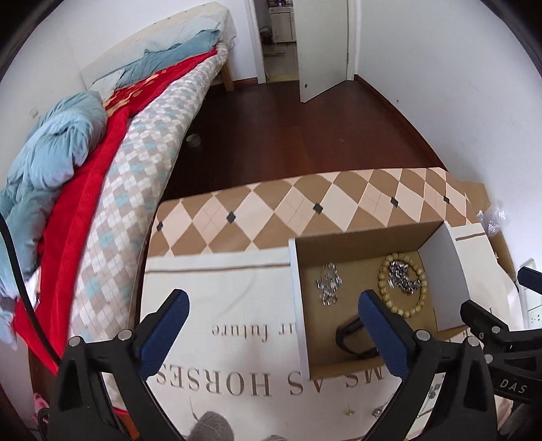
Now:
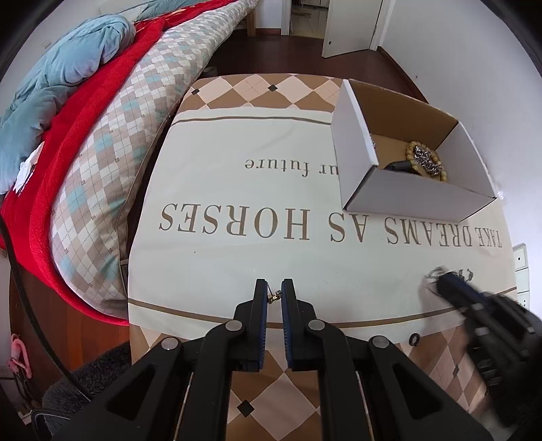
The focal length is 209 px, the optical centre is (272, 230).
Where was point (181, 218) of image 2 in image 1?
[171, 376]
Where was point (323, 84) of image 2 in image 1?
[285, 196]
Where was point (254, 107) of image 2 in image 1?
[213, 253]
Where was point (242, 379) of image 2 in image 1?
out of view
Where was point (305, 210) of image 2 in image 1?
[266, 374]
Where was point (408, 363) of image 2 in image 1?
on the gripper
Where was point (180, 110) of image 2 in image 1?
[149, 253]
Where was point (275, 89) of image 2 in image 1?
[234, 219]
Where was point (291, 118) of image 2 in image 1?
[250, 267]
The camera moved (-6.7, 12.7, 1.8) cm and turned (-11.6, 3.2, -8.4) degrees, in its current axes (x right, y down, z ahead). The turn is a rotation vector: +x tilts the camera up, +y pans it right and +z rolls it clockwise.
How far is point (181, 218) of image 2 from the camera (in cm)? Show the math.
In image 1: (171, 376)
Lens distortion: too large to triangulate
Depth by eye ≈ 18.6 cm
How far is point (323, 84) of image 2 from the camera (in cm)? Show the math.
In image 1: (285, 196)
Lens distortion: too large to triangulate
Depth by eye ≈ 26.4 cm
